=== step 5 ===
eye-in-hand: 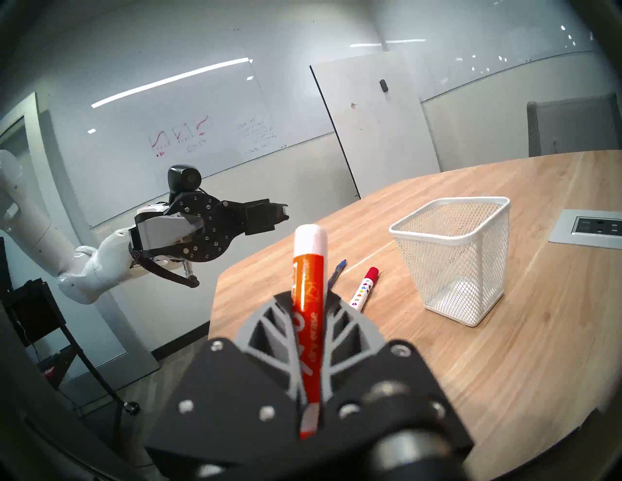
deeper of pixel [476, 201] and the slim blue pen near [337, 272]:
The slim blue pen near [337, 272]
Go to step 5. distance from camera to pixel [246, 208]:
0.28 m
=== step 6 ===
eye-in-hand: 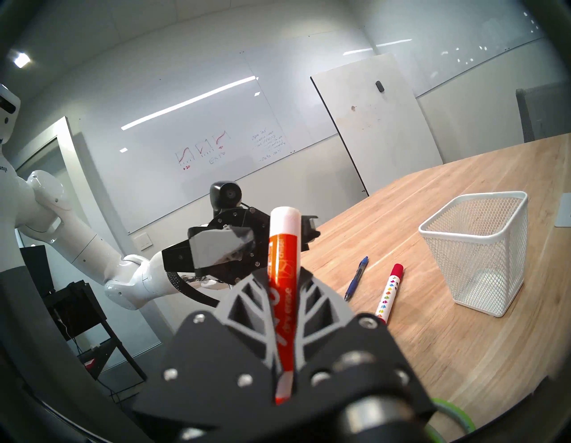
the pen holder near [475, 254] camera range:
0.17 m
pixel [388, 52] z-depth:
2.37 m
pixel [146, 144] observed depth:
1.79 m
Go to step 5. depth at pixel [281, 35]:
2.00 m
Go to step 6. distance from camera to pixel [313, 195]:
2.24 m
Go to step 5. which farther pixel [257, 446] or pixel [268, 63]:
Pixel [268, 63]
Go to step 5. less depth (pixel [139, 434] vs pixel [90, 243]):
Pixel [139, 434]
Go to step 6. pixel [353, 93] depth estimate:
2.09 m
